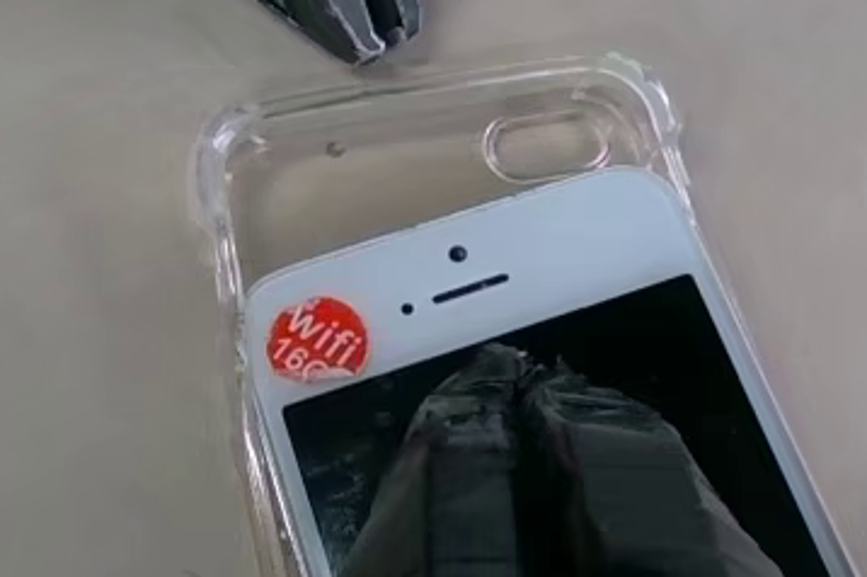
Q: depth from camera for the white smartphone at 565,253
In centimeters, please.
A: It's about 11.2 centimeters away.
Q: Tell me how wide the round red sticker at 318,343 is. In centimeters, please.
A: 1.1 centimeters, roughly.
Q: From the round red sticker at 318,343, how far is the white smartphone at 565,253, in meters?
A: That's roughly 0.030 meters.
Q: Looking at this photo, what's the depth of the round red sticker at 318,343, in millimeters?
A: Around 108 millimeters.
